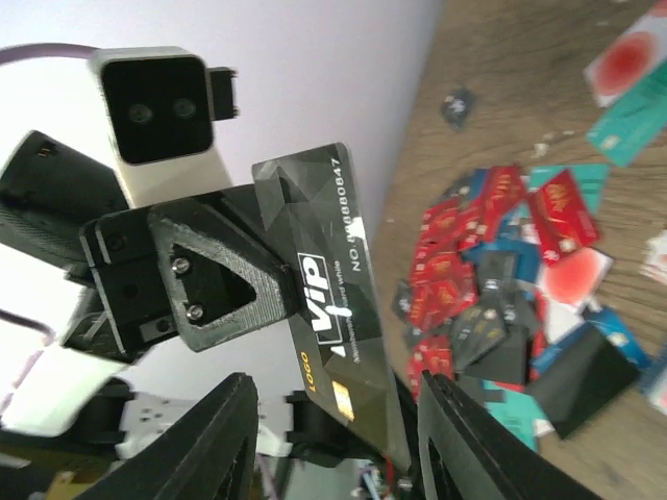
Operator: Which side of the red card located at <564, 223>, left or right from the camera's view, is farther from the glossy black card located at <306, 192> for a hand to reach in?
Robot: Right
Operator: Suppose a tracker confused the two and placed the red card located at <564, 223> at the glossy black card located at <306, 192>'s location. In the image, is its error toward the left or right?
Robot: Left
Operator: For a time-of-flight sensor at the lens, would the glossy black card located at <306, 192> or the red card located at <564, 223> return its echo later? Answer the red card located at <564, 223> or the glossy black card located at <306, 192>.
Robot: The red card
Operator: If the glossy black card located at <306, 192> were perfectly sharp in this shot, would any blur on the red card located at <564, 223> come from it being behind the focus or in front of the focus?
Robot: Behind the focus
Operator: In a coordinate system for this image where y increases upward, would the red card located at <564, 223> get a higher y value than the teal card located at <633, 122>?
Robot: No
